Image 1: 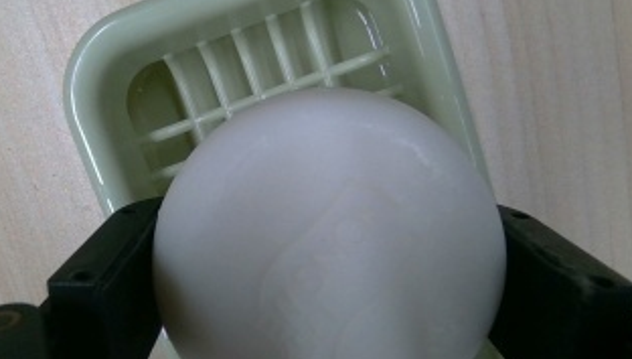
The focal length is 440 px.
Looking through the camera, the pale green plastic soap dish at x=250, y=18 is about 0.10 m away.
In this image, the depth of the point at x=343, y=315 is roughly 0.07 m.
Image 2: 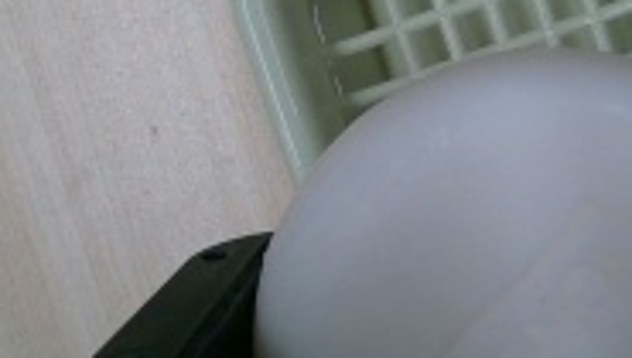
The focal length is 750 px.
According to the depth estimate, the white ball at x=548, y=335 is 0.06 m from the camera.
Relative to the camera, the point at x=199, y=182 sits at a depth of 0.17 m.
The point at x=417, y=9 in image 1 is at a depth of 0.10 m.
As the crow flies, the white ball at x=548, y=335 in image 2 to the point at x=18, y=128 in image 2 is 0.14 m.
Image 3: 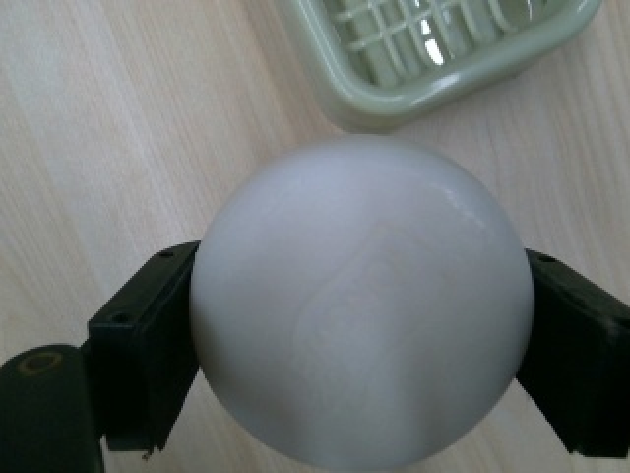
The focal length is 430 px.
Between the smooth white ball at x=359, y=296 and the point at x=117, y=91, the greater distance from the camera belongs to the point at x=117, y=91.
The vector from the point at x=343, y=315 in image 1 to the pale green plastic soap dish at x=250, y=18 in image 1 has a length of 0.07 m.
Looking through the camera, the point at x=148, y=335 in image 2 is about 0.07 m away.
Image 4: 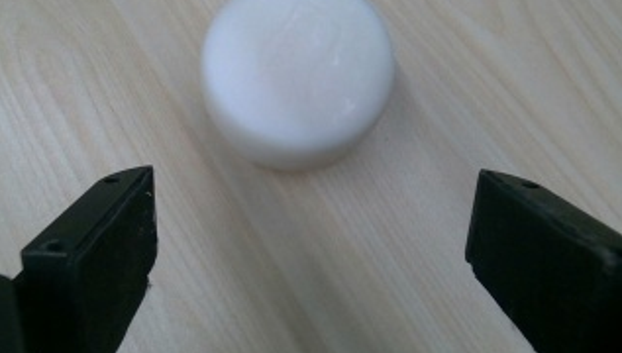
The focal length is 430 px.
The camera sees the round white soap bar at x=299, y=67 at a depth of 0.13 m.
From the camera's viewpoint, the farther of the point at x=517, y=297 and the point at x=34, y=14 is the point at x=34, y=14.
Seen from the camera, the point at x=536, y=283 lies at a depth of 0.08 m.
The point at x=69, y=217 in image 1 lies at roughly 0.13 m from the camera.
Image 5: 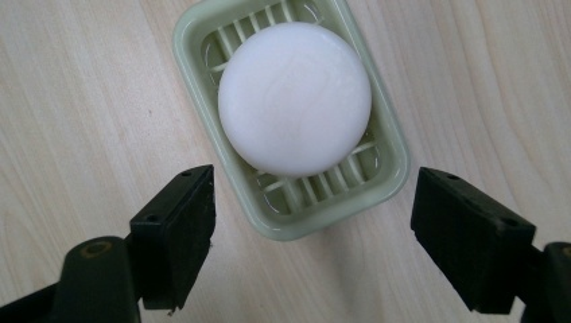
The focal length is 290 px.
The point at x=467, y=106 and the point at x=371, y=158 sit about 0.07 m from each other.
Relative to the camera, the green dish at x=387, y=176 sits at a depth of 0.14 m.
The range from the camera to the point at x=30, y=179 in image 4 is 0.15 m.
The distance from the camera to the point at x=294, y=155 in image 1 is 0.06 m.
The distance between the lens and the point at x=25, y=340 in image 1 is 0.06 m.
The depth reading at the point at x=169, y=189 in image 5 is 0.08 m.
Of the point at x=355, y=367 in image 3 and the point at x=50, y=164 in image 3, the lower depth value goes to the point at x=355, y=367 in image 3.
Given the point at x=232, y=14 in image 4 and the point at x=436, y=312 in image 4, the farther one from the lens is the point at x=436, y=312 in image 4.
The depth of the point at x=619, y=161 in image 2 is 0.06 m.
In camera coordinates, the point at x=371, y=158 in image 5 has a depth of 0.16 m.
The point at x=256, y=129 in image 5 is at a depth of 0.12 m.
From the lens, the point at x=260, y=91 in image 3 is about 0.15 m away.
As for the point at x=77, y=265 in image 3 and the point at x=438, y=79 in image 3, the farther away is the point at x=77, y=265 in image 3.
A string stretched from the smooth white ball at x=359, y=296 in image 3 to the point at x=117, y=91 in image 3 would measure 0.13 m.
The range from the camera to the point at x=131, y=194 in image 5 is 0.17 m.
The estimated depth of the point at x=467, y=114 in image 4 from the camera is 0.18 m.
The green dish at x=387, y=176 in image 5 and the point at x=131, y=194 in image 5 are 0.15 m apart.
